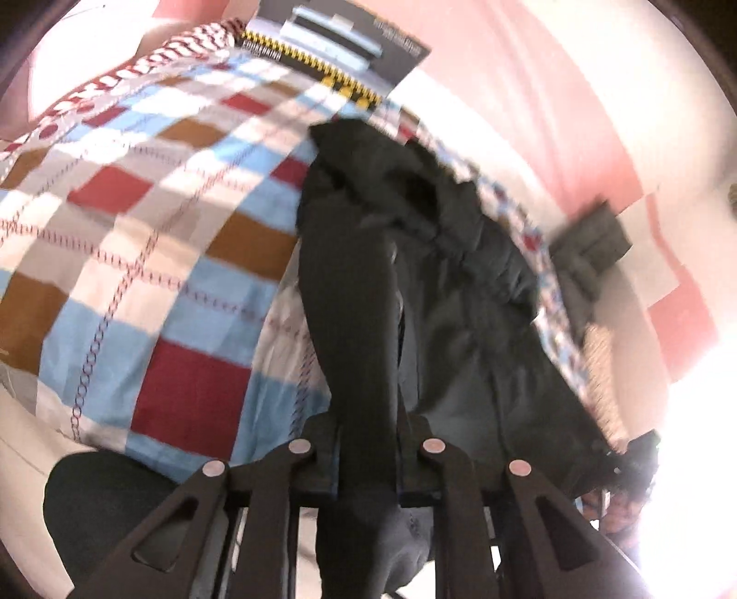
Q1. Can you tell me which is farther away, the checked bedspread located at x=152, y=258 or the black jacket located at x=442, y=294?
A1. The black jacket.

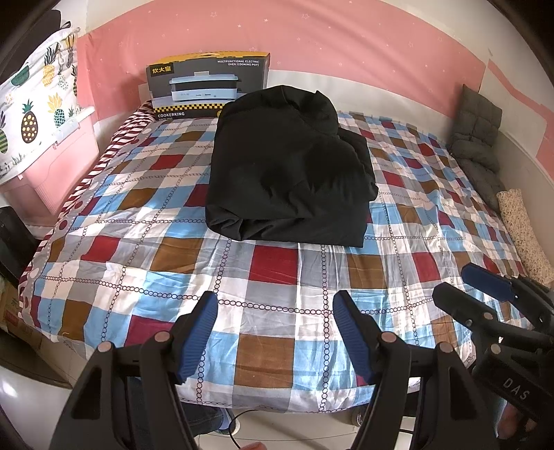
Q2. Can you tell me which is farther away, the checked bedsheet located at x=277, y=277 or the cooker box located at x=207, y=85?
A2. The cooker box.

